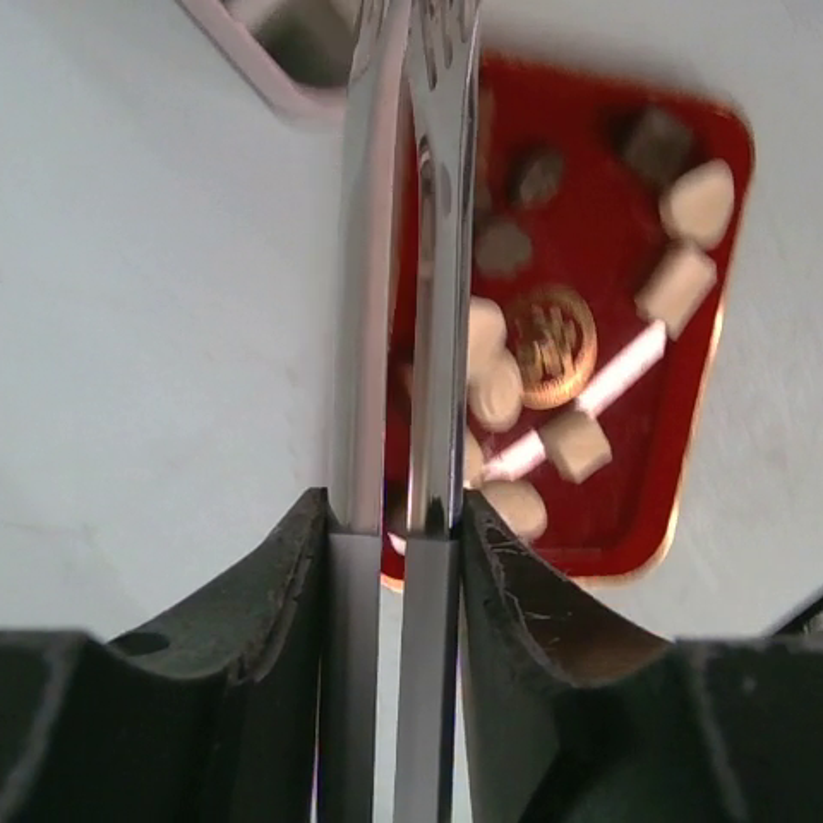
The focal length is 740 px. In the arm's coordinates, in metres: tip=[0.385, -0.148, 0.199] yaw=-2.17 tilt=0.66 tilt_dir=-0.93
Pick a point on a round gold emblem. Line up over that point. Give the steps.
Round gold emblem: at (549, 318)
Going straight down, the gripper lands at: (394, 500)
Offset right in the image ≈ 0.121 m
Offset up in the image ≈ 0.009 m
Image right, in the arm's axes = (cos(yaw), sin(yaw)) = (cos(-2.17), sin(-2.17)) = (-0.564, -0.826)
Image up, in the arm's axes = (-sin(yaw), cos(yaw)) = (0.826, -0.564)
Move = offset right * image right + offset up * image up = 0.121 * (-0.564, -0.826) + 0.009 * (0.826, -0.564) = (-0.061, -0.105) m
New position = tip + move = (0.385, -0.148) + (-0.061, -0.105) = (0.324, -0.253) m
Distance to move = sqrt((-0.061)^2 + (-0.105)^2) = 0.121 m
Lined up before the move (within 0.02 m)? 0.121 >= 0.02, so no
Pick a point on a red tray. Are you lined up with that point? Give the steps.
Red tray: at (559, 110)
Going straight down, the gripper lands at: (394, 500)
Offset right in the image ≈ 0.120 m
Offset up in the image ≈ 0.101 m
Image right, in the arm's axes = (cos(yaw), sin(yaw)) = (cos(-2.17), sin(-2.17)) = (-0.564, -0.826)
Image up, in the arm's axes = (-sin(yaw), cos(yaw)) = (0.826, -0.564)
Move = offset right * image right + offset up * image up = 0.120 * (-0.564, -0.826) + 0.101 * (0.826, -0.564) = (0.016, -0.156) m
New position = tip + move = (0.385, -0.148) + (0.016, -0.156) = (0.401, -0.304) m
Distance to move = sqrt(0.016^2 + (-0.156)^2) = 0.157 m
Lined up (within 0.02 m)? 0.157 >= 0.02, so no
